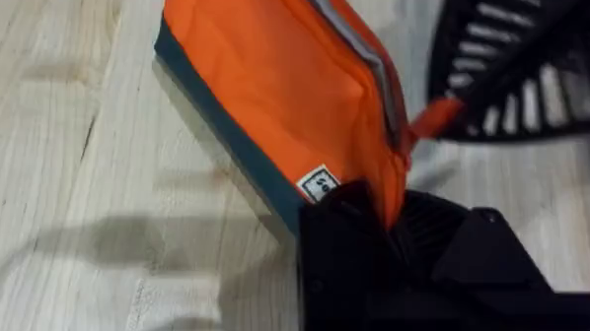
the grey zip located at (366, 46) depth estimate (m) = 0.181
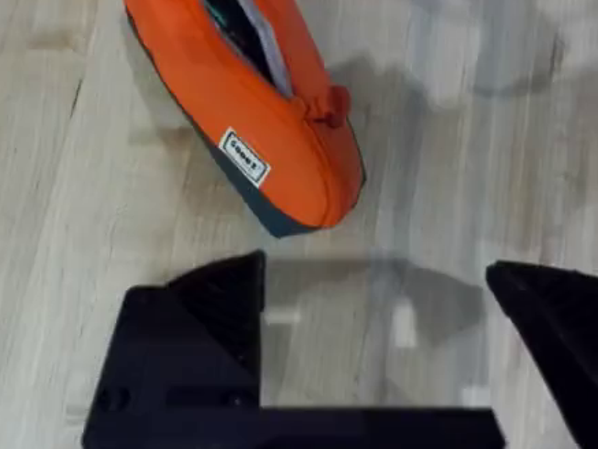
the bag located at (257, 107) depth estimate (m) = 0.274
